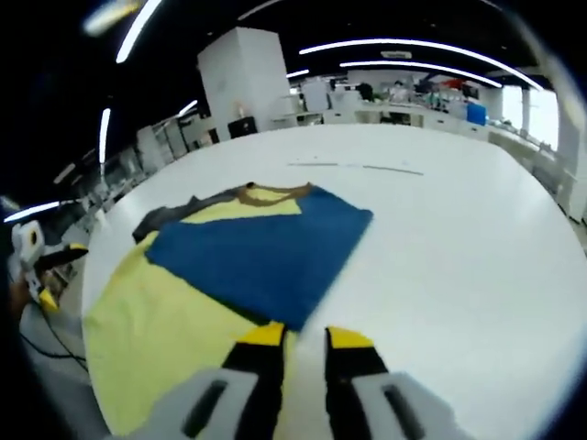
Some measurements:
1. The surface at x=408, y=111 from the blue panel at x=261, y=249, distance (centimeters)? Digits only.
230.7
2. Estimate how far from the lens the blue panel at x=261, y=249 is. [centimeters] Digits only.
19.8
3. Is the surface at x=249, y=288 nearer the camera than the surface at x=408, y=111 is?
yes
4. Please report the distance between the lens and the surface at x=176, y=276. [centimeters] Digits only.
19.5
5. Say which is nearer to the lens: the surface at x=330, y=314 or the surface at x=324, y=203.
surface at x=330, y=314
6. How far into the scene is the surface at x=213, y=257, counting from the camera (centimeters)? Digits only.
20.3
